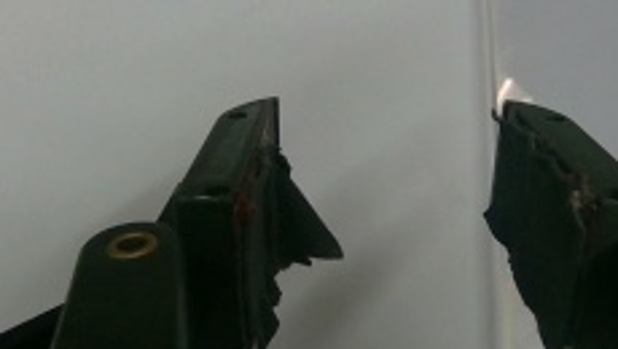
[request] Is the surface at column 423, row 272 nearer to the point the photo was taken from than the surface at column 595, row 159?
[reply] nope
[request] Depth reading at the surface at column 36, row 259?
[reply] 14.6 cm
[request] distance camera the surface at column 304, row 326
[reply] 14.0 cm
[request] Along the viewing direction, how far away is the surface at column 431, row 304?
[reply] 14.2 cm
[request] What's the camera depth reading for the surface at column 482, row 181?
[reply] 15.6 cm
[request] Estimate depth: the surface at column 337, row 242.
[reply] 13.9 cm
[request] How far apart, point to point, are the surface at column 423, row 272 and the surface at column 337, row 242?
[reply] 2.4 cm
